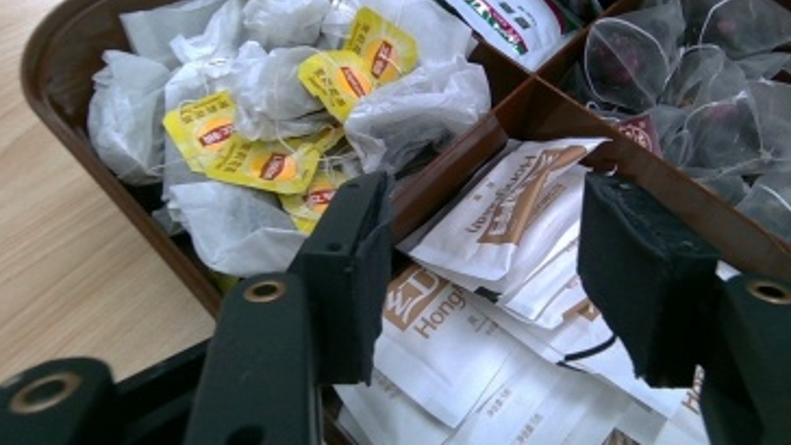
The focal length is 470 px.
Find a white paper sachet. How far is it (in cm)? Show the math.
Location: (444, 348)
Opposite edges: (399, 384), (466, 304)
Size in the image = sqrt((466 - 399)**2 + (384 - 304)**2) = 104 px
True size ~ 3.3 cm
Distance = focal length * true size / size in the image = 470 * 3.3 / 104 = 14.9 cm
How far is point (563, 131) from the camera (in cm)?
17.5
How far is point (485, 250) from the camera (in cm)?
14.4
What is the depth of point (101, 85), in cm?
16.4
